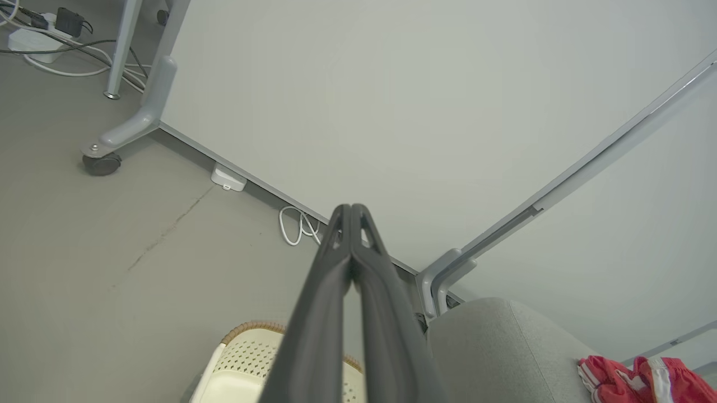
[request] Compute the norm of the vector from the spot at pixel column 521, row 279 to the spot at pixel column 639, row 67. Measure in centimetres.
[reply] 70.9
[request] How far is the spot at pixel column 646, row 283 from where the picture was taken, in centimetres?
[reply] 96.3
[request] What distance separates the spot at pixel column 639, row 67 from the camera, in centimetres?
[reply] 59.6
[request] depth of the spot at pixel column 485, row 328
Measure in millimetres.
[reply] 598
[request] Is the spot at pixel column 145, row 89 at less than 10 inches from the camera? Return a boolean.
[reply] False
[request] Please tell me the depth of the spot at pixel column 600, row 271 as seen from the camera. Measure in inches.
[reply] 36.9
